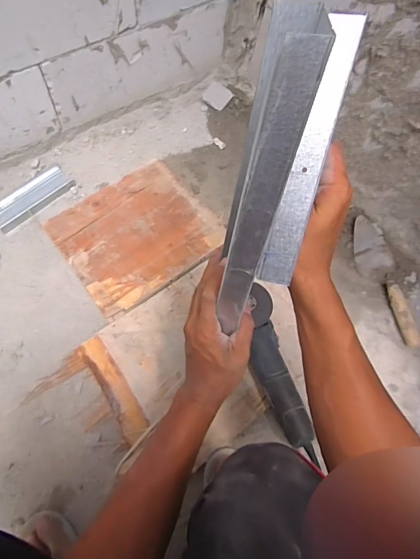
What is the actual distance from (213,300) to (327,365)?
0.125 meters

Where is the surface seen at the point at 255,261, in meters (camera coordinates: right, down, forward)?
(0.039, -0.020, 0.329)

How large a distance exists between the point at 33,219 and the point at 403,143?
2.730ft

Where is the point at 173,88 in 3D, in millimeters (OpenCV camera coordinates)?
(-112, -573, 952)

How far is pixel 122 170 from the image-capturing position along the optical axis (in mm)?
891

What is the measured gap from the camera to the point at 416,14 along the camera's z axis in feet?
1.924

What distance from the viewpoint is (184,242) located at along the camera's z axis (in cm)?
79.2

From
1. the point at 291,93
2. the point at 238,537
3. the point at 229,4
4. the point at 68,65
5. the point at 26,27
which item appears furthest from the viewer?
the point at 229,4

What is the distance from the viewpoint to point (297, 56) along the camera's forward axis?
0.190m

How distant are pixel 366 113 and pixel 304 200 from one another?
0.603 meters

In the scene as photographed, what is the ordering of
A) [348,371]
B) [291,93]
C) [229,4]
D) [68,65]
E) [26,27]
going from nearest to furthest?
[291,93], [348,371], [26,27], [68,65], [229,4]

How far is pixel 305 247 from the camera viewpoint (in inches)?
13.00

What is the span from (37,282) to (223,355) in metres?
0.526

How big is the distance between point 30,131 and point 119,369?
64.4 centimetres

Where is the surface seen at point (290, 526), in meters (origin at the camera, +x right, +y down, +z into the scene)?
(0.047, 0.156, 0.255)

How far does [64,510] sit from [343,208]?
653mm

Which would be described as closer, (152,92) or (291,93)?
(291,93)

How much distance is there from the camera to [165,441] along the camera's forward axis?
0.407 meters

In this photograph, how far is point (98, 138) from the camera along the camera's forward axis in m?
0.896

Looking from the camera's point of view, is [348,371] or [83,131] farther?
[83,131]

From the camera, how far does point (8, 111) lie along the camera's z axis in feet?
2.326

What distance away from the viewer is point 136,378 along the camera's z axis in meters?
0.686

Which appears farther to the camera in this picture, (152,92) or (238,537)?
(152,92)
